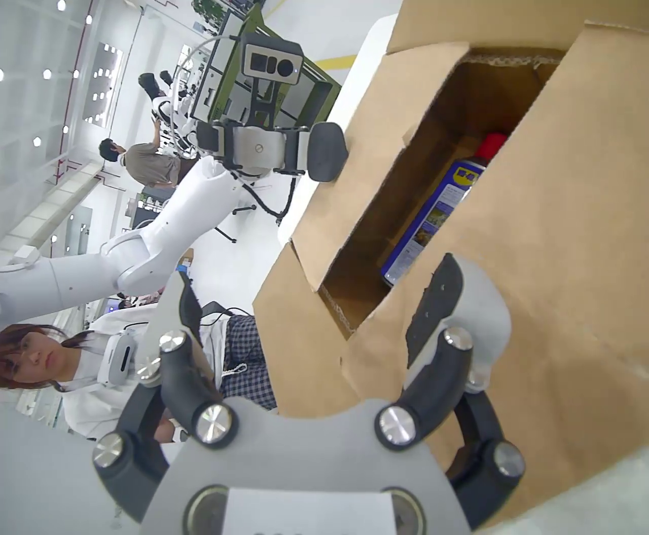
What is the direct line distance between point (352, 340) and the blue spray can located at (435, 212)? 16.3 cm.
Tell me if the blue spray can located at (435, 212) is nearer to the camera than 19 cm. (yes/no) No.
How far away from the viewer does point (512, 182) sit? 12.3 cm.
